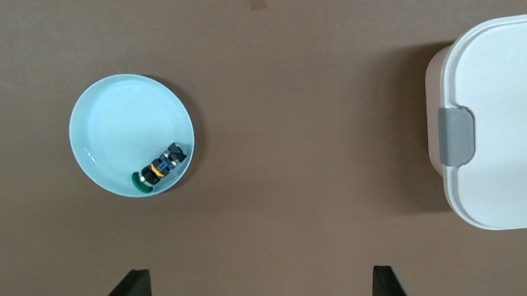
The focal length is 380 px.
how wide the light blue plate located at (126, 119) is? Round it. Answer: About 0.19 meters.
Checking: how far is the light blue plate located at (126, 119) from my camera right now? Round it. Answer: About 0.56 meters.
